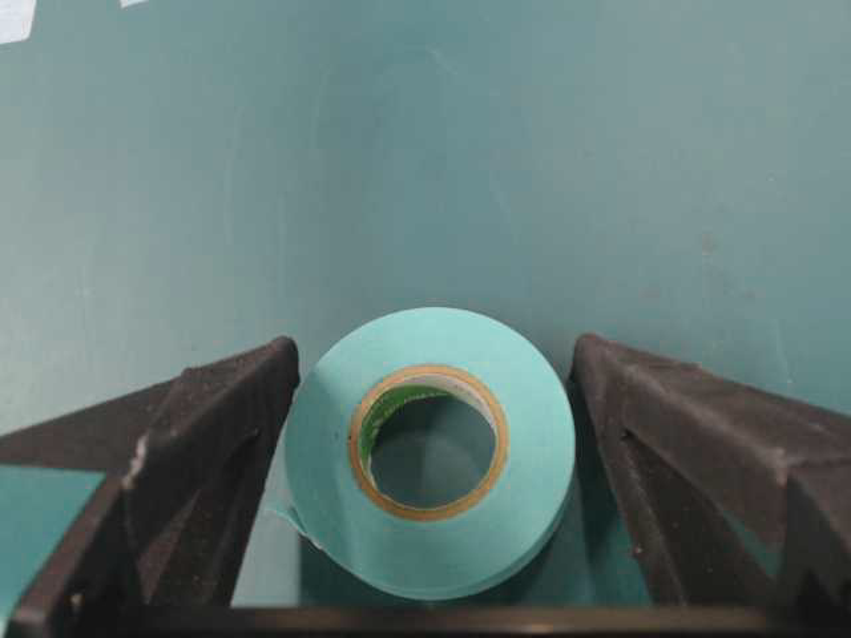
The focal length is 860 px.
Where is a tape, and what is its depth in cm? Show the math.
Pixel: (450, 550)
Edge pixels: (366, 580), (496, 321)
Size in the image = √((496 − 366)² + (580 − 321)²) = 290 px
True size ≈ 5.2 cm
Depth = focal length × true size ÷ size in the image = 860 × 5.2 ÷ 290 = 15.4 cm
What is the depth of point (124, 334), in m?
0.188
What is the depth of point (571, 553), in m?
0.157
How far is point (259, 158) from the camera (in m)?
0.201
